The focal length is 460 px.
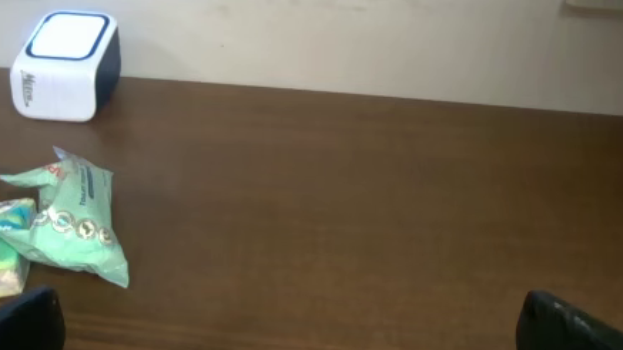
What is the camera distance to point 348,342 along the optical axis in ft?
0.974

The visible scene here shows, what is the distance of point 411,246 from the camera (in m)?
0.378

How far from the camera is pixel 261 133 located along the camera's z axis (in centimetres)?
51.2

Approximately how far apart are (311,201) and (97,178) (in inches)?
7.00

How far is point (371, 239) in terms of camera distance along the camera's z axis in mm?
380

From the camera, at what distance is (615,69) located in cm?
61.3

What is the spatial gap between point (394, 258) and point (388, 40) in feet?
1.072

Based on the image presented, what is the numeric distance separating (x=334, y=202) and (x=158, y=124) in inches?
8.82

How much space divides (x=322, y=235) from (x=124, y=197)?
17.3 centimetres

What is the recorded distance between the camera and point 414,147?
51.7 cm

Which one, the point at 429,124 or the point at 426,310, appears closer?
the point at 426,310

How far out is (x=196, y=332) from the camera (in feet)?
0.950

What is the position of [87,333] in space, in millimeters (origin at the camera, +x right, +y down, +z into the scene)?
(-136, 96, 279)

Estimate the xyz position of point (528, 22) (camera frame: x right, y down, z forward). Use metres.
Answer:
(0.270, -0.192, 0.577)

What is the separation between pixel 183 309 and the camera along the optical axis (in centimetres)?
30.3

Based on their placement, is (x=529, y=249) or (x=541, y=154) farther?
(x=541, y=154)

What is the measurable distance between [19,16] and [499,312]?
0.632 m

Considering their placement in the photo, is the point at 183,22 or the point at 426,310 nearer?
the point at 426,310

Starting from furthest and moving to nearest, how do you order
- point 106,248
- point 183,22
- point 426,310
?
point 183,22
point 426,310
point 106,248

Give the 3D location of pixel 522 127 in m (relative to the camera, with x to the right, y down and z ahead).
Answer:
(0.263, -0.061, 0.588)

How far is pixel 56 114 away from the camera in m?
0.483

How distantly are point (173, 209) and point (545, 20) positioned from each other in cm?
50.1

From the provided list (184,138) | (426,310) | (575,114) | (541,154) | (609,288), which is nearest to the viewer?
(426,310)
